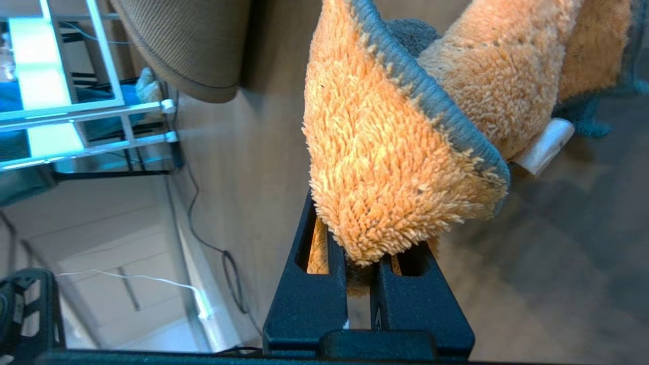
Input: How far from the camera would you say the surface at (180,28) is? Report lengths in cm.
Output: 32.3cm
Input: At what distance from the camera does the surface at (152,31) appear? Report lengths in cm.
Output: 32.7cm
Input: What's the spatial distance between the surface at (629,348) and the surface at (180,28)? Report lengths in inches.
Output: 16.1in
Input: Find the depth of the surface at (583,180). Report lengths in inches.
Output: 6.0in
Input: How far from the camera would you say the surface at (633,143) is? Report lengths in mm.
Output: 135mm
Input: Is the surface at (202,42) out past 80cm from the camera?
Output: no
